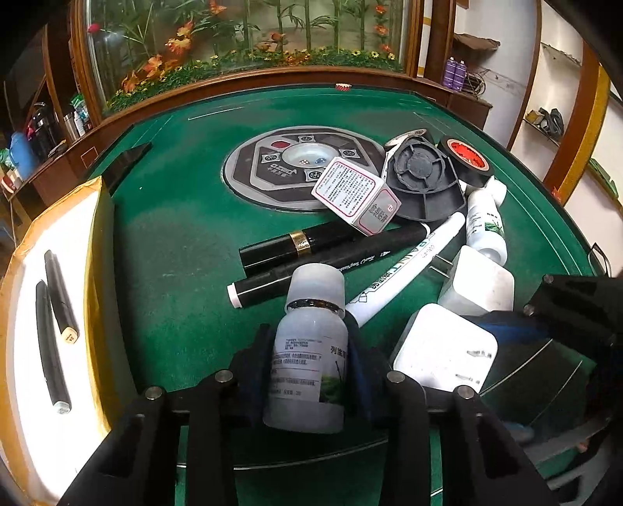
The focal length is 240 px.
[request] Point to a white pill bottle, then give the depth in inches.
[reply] column 307, row 350, 3.5 inches
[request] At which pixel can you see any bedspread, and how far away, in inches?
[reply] I don't see any bedspread in this image.
